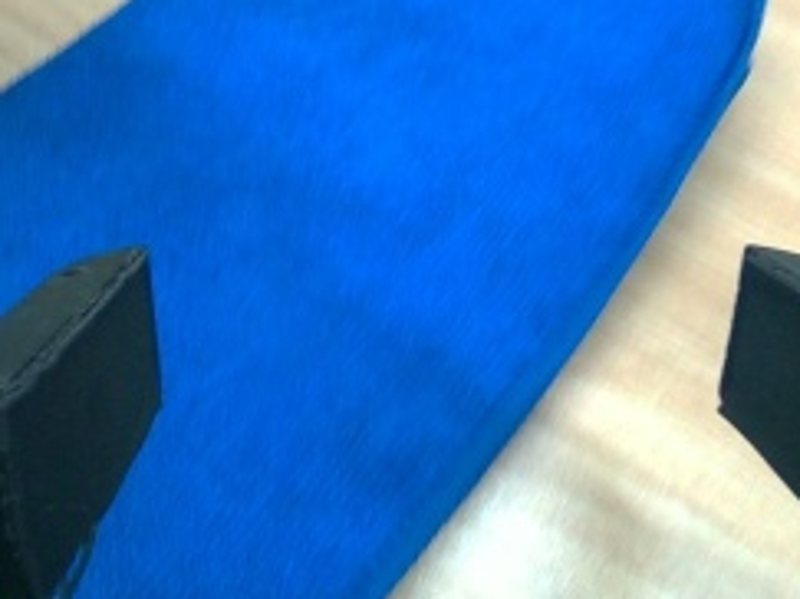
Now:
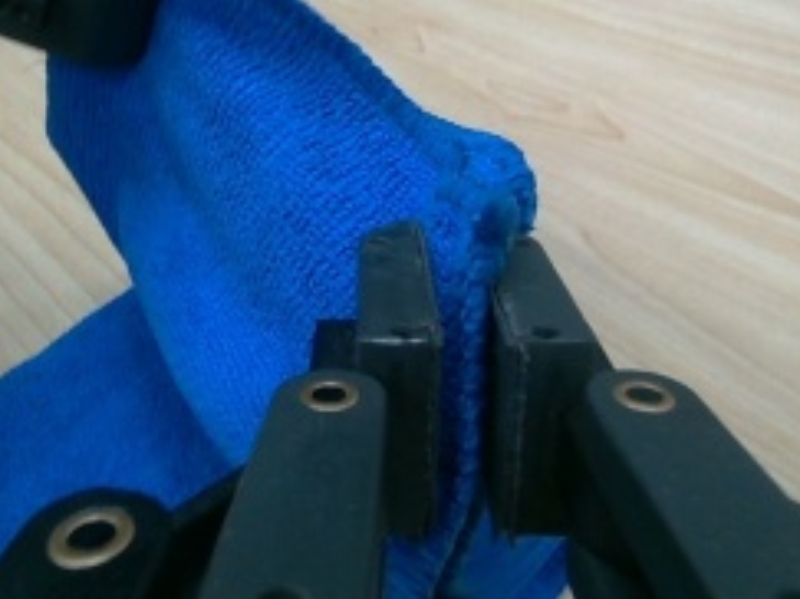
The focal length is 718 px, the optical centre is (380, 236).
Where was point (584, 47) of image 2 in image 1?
out of view
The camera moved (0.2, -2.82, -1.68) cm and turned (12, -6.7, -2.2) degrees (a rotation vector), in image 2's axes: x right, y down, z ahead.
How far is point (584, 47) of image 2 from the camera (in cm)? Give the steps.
Match in image 1: out of view, so can't triangulate
Estimated depth ≈ 30.5 cm
